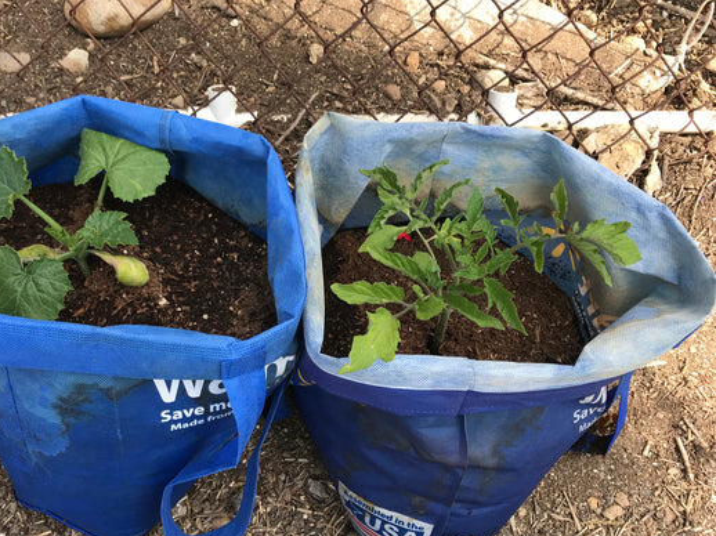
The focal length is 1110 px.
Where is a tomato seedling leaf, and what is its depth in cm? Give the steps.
Position in the image: (368, 293)
Edge pixels: (331, 288), (404, 294)
Apparent span = sqrt((404 - 331)**2 + (294 - 288)**2) = 73 px
Physical span ~ 6.6 cm
Distance from the camera = focal length * physical span / apparent span = 1110 * 6.6 / 73 = 100.4 cm
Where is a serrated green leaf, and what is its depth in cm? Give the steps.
Position in the image: (120, 165)
Edge pixels: (80, 149), (165, 180)
Apparent span = sqrt((165 - 80)**2 + (180 - 149)**2) = 90 px
Physical span ~ 9.1 cm
Distance from the camera = focal length * physical span / apparent span = 1110 * 9.1 / 90 = 112.2 cm
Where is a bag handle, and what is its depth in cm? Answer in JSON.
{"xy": [223, 460], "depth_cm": 107.1}
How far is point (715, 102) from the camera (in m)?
1.506
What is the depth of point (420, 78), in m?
1.464
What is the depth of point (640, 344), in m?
1.039
